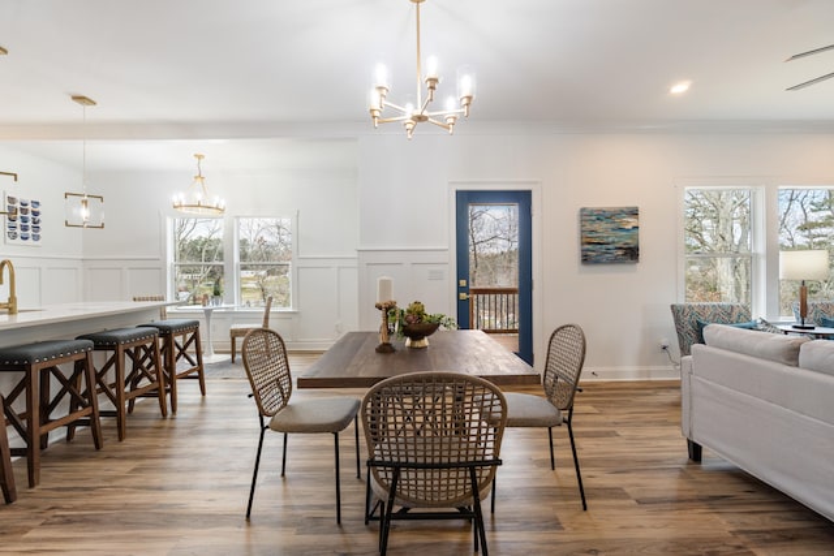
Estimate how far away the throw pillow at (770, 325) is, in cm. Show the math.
Opposite edges: (758, 319), (784, 333)
Real size ≈ 28.4 cm
Size in pixels = √((784 − 758)² + (333 − 319)²) = 30 px
Focal length ≈ 420 px
Depth = focal length × real size / size in pixels = 420 × 28.4 / 30 = 397.6 cm
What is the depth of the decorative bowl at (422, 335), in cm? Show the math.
Opposite edges: (402, 331), (439, 327)
Real size ≈ 20.1 cm
Size in pixels = √((439 − 402)² + (331 − 327)²) = 37 px
Depth = focal length × real size / size in pixels = 420 × 20.1 / 37 = 228.2 cm
